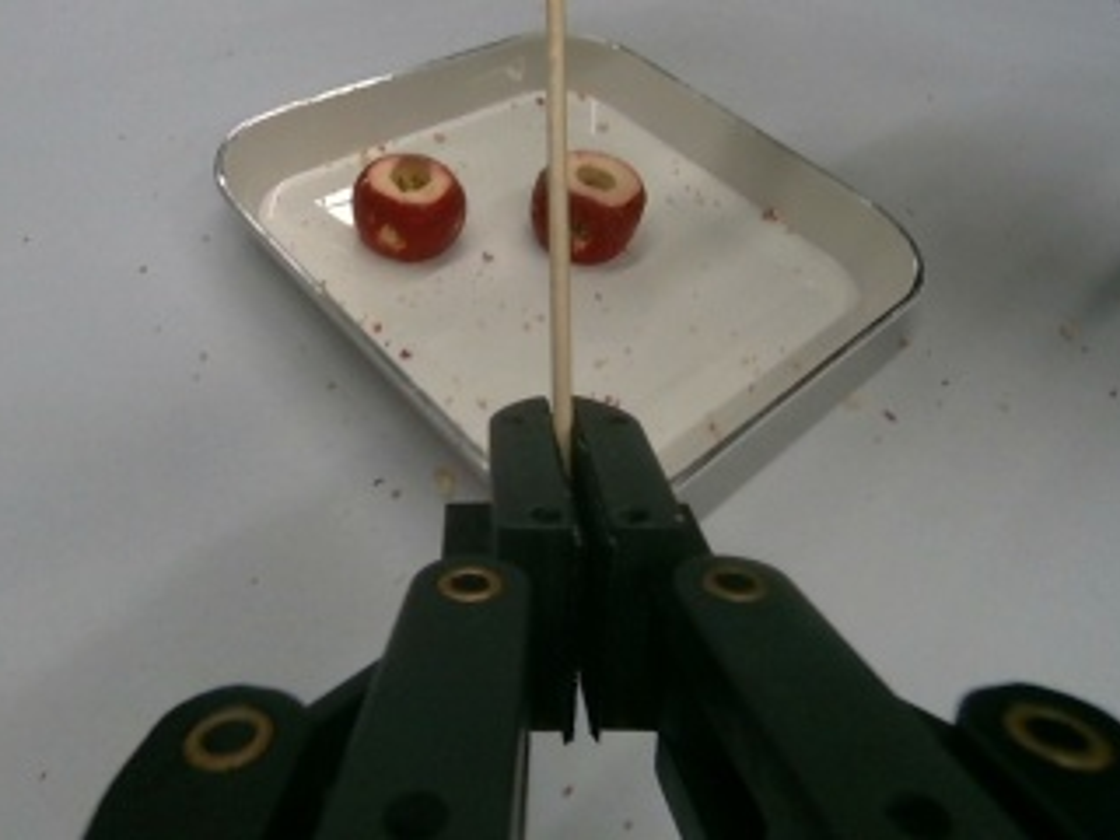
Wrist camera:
What distance is the shallow white tray from the camera at? Roughly 21.3 cm
Let's figure out how wide the cored red fruit at (411, 190) is. Roughly 2.7 cm
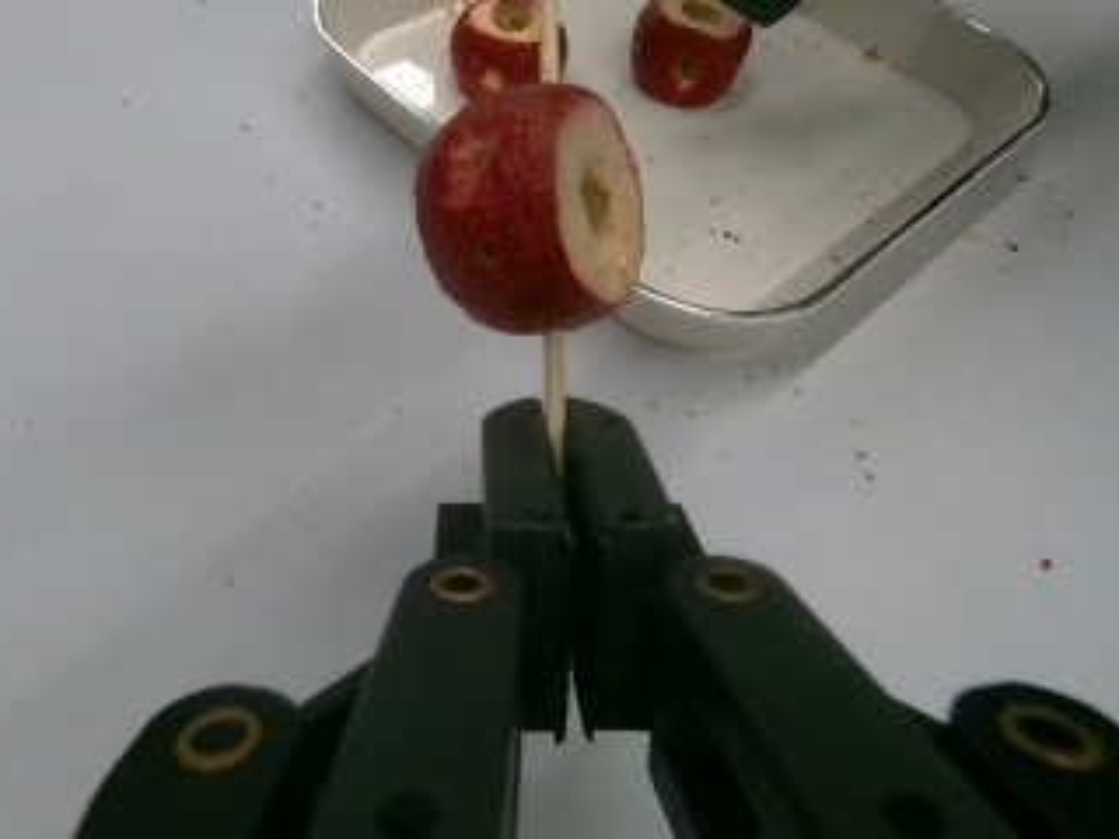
What distance is the metal tray from the camera at? Roughly 18.8 cm
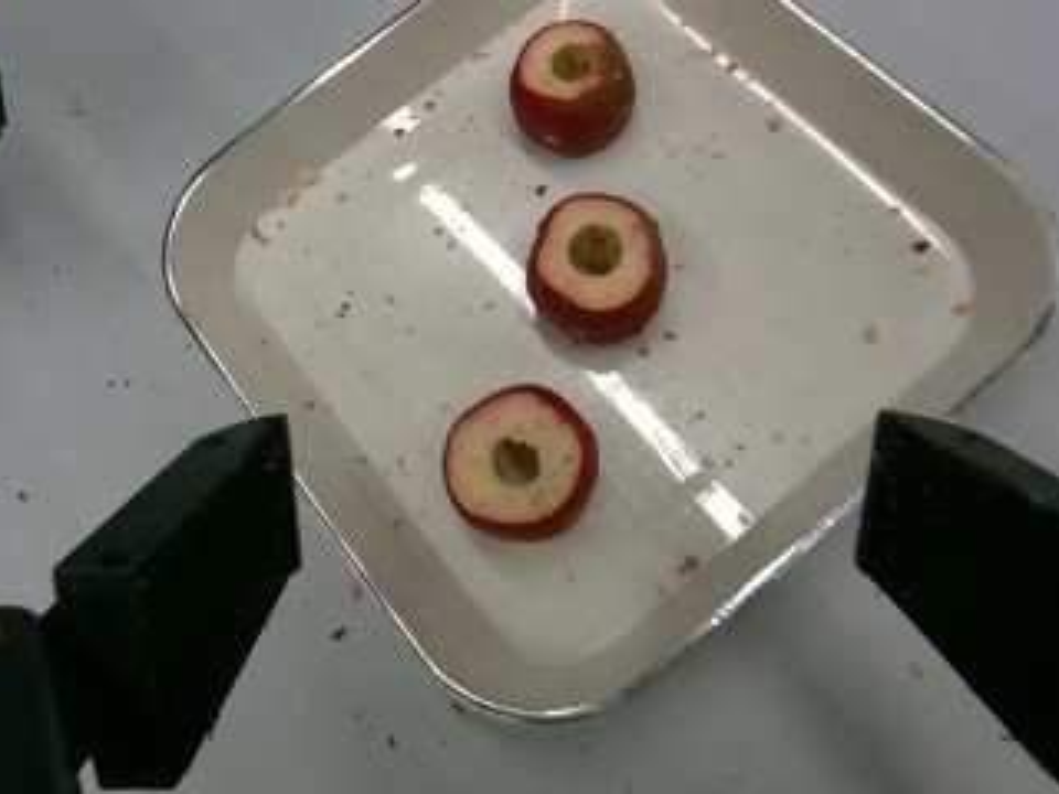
What distance is the cored fruit slice at (521, 441) from the camera at? Roughly 13.7 cm
